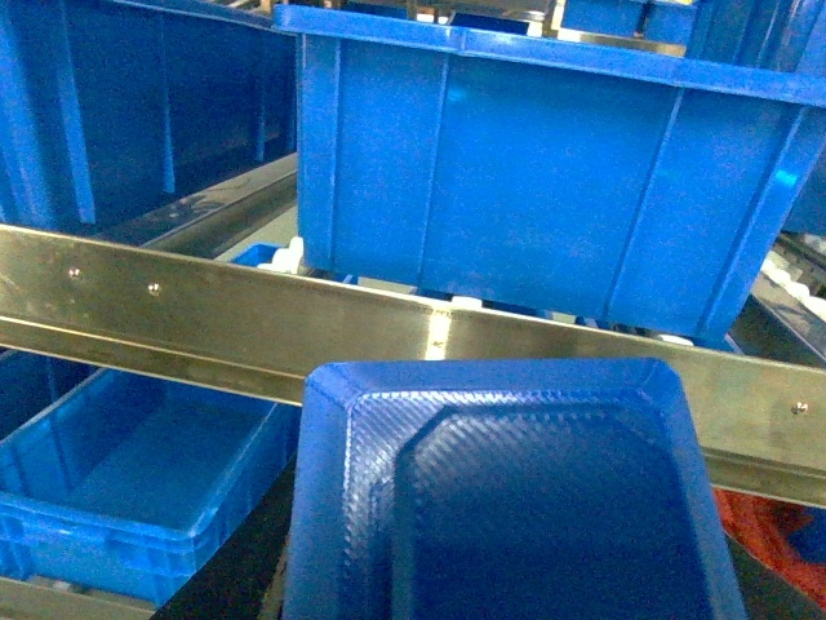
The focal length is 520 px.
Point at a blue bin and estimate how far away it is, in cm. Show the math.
Pixel: (509, 168)
Opposite edges: (300, 141), (788, 212)
Size in pixels = sqrt((788 - 300)^2 + (212 - 141)^2) = 493 px
Real size: about 30.9 cm
Depth = focal length * real size / size in pixels = 520 * 30.9 / 493 = 32.6 cm
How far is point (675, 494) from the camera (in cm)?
6.2
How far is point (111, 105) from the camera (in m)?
0.368
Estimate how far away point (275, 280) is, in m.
0.314
